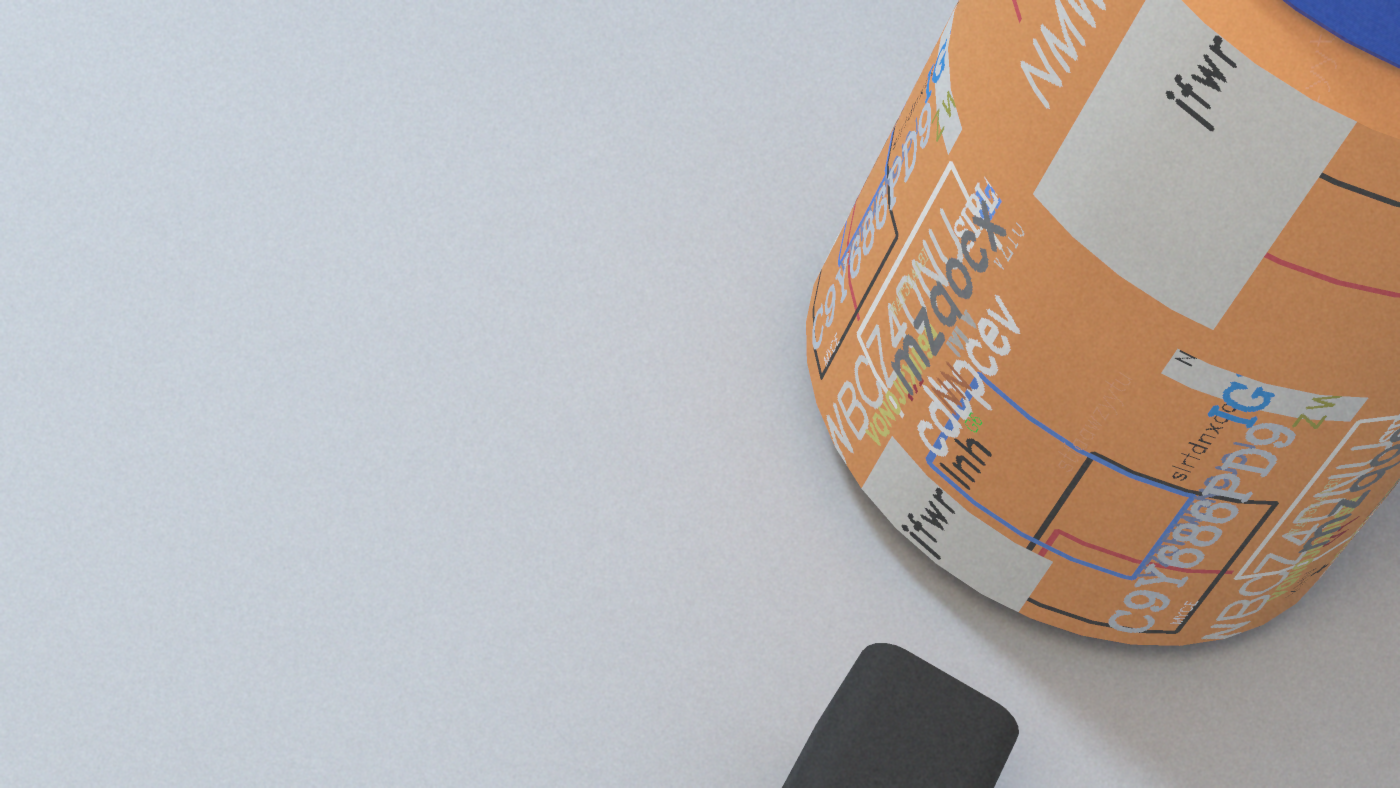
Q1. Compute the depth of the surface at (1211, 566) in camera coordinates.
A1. roughly 39.0 cm

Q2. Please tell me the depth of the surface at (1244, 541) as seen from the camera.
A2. roughly 38.6 cm

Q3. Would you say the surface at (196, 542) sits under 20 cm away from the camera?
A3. no

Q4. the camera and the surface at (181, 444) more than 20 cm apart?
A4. yes

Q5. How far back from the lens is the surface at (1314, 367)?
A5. roughly 35.6 cm

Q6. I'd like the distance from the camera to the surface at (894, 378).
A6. roughly 39.3 cm

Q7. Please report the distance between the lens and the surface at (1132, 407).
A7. roughly 36.7 cm

